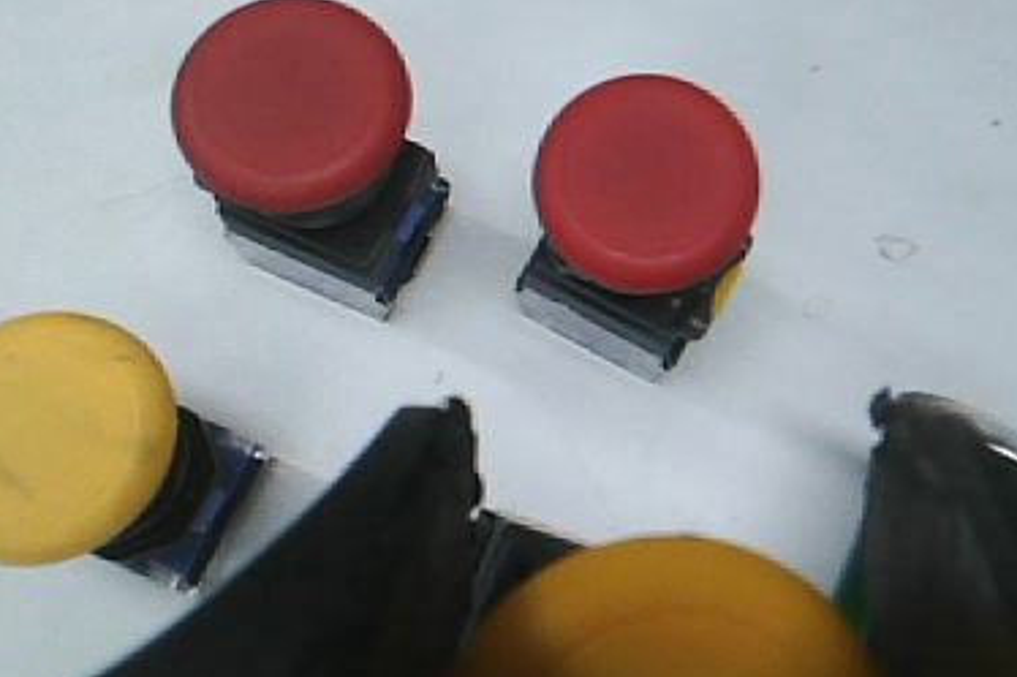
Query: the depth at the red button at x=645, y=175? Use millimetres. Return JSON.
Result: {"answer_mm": 221}
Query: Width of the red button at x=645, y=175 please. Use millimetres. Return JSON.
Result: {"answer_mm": 37}
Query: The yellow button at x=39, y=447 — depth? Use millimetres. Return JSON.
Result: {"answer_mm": 198}
